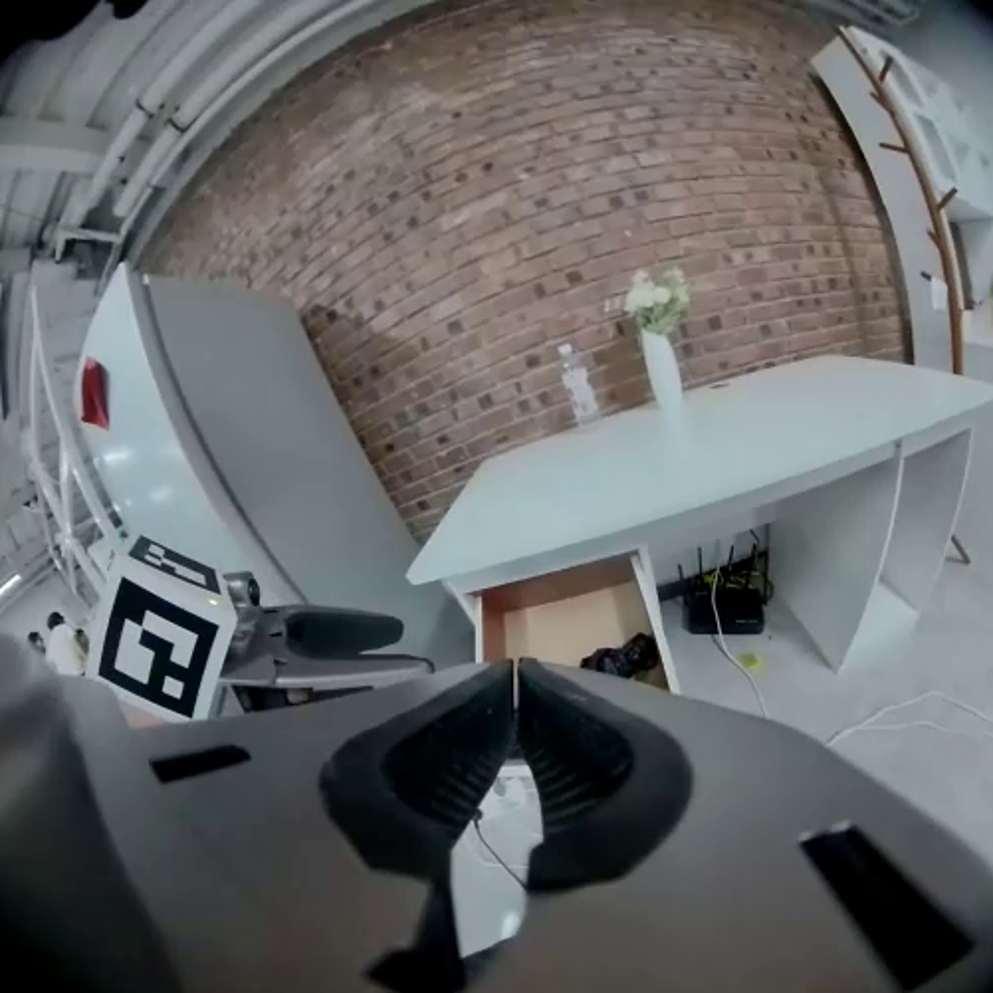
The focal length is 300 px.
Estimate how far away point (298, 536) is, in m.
0.549
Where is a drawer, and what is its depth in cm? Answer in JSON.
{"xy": [563, 615], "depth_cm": 54.3}
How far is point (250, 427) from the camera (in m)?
0.485
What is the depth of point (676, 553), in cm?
93.0
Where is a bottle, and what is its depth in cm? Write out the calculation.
Location: (575, 381)
Edges: (564, 343), (590, 422)
Size in the image = √((590 − 564)² + (422 − 343)²) = 83 px
Real size ≈ 20.4 cm
Depth = focal length × real size / size in the image = 300 × 20.4 / 83 = 73.7 cm
